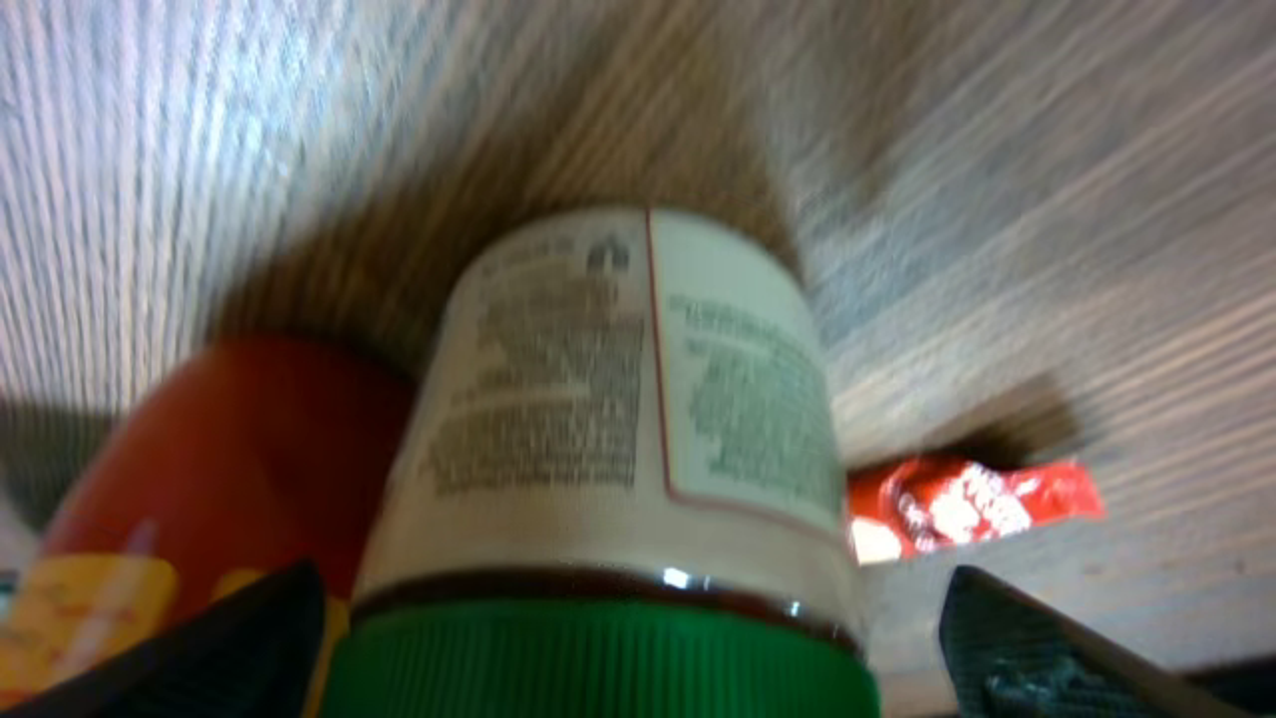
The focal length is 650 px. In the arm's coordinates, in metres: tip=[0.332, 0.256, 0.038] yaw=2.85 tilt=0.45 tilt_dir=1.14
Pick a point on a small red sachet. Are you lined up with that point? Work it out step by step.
Small red sachet: at (932, 501)
Where the gripper would land: (649, 339)
Error right in the picture: about 0.066 m
Error up in the picture: about -0.039 m
Picture right, in the arm's axes = (cos(yaw), sin(yaw)) = (cos(2.85), sin(2.85)) = (-0.958, 0.287)
Picture up, in the arm's axes = (-sin(yaw), cos(yaw)) = (-0.287, -0.958)
Move = error right * picture right + error up * picture up = 0.066 * (-0.958, 0.287) + (-0.039) * (-0.287, -0.958) = (-0.052, 0.056) m
Target = tip + move = (0.332, 0.256) + (-0.052, 0.056) = (0.280, 0.312) m
Distance to move = sqrt((-0.052)^2 + 0.056^2) = 0.076 m
Lined up (within 0.02 m)? 0.076 >= 0.02, so no
